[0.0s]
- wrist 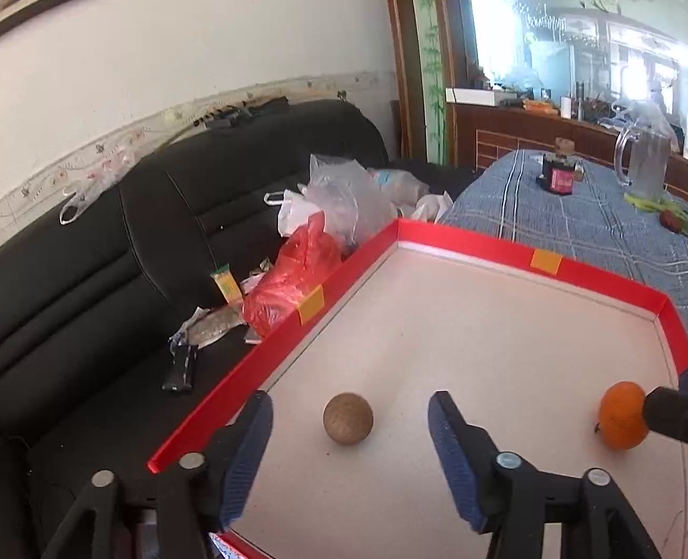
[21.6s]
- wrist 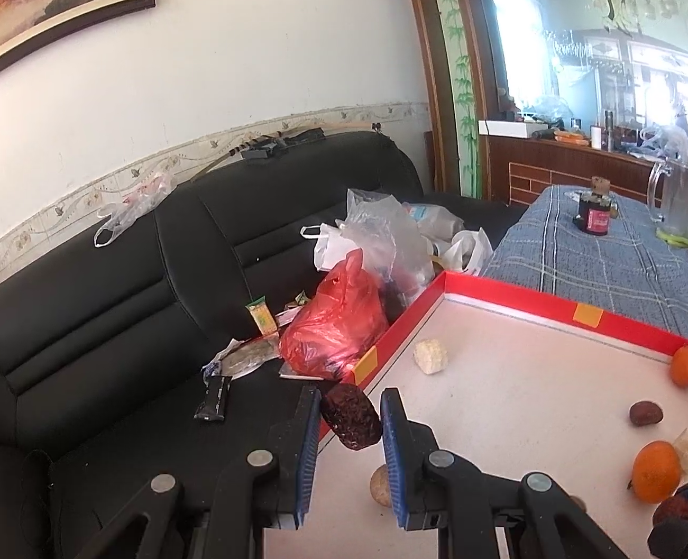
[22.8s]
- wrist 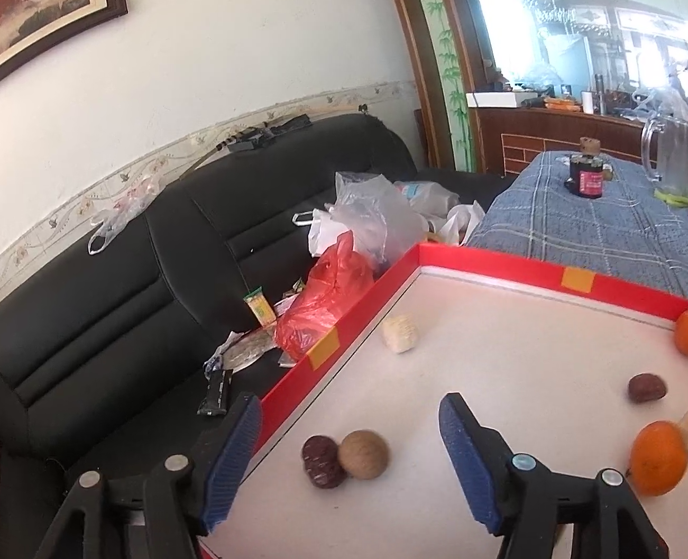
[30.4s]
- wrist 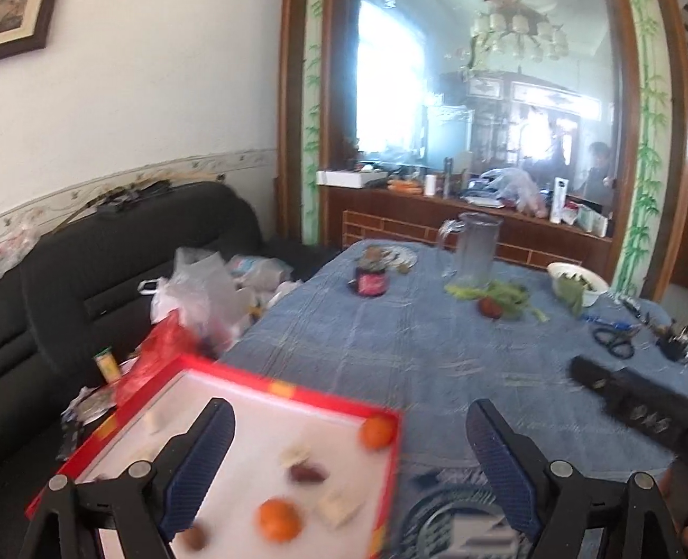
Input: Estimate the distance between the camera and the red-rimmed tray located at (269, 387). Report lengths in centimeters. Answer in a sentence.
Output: Looking through the camera, the red-rimmed tray located at (269, 387) is about 31.9 centimetres away.
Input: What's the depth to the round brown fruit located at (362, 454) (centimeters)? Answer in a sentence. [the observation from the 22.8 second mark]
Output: The camera's distance to the round brown fruit located at (362, 454) comes out to 11.7 centimetres.
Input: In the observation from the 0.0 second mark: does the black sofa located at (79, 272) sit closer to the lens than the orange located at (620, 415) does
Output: Nope.
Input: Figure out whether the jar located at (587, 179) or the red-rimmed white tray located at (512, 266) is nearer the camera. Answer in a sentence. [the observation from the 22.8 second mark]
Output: Between the red-rimmed white tray located at (512, 266) and the jar located at (587, 179), the one that comes first in depth is the red-rimmed white tray.
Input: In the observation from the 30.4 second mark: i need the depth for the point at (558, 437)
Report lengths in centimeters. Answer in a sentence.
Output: The distance between the lens and the point at (558, 437) is 27.2 centimetres.
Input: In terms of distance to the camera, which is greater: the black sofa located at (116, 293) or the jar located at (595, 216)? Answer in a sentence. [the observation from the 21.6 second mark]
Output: Between the black sofa located at (116, 293) and the jar located at (595, 216), the more distant from the lens is the black sofa.
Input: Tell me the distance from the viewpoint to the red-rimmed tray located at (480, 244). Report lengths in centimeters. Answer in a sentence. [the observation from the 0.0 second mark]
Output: Looking through the camera, the red-rimmed tray located at (480, 244) is about 25.3 centimetres away.
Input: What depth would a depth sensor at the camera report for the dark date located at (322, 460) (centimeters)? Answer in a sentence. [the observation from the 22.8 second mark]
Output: The distance between the lens and the dark date located at (322, 460) is 12.4 centimetres.
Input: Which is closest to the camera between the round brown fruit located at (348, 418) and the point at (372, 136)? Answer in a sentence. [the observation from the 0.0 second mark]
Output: When the round brown fruit located at (348, 418) and the point at (372, 136) are compared by distance to the camera, the closer is the round brown fruit located at (348, 418).
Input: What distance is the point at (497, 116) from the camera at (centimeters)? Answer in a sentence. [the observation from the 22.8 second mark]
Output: The point at (497, 116) lies at roughly 104.7 centimetres from the camera.
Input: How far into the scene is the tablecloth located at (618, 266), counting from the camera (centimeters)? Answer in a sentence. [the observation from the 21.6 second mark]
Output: The range from the camera to the tablecloth located at (618, 266) is 30.3 centimetres.
